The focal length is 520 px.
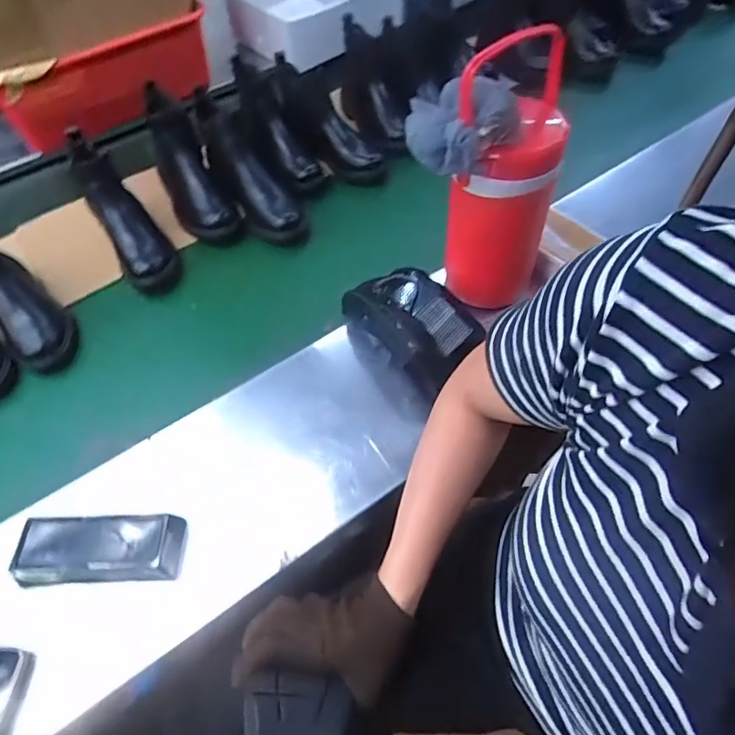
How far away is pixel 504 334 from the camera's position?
0.35m

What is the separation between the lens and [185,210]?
835mm

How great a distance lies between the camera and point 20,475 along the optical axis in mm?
679

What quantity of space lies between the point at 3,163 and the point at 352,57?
72.2 centimetres

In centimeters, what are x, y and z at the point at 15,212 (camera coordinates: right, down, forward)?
(-68.7, -30.2, 100.4)

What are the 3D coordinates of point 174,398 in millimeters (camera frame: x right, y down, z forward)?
(-277, 44, 737)

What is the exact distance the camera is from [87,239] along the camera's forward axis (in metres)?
0.92

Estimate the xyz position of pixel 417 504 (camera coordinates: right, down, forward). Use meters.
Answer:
(0.046, 0.125, 0.471)

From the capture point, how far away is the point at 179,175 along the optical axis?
81.7 cm

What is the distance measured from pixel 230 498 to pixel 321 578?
14.5 cm

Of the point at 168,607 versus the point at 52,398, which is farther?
the point at 52,398

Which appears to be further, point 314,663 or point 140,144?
point 140,144

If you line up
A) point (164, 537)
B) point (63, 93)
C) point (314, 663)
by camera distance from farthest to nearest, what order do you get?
point (63, 93) > point (164, 537) > point (314, 663)

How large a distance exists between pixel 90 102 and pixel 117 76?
0.07 m

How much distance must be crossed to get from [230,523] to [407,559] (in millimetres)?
232

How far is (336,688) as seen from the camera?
428 mm

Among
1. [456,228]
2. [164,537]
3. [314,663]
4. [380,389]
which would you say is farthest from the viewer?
[380,389]

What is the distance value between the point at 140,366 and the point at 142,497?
21.8 cm

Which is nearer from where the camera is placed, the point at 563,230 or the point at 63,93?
the point at 563,230

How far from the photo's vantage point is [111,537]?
0.52m

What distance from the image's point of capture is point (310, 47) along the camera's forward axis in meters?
1.09

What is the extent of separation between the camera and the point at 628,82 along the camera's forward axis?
40.22 inches

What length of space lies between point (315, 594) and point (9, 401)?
1.707 feet
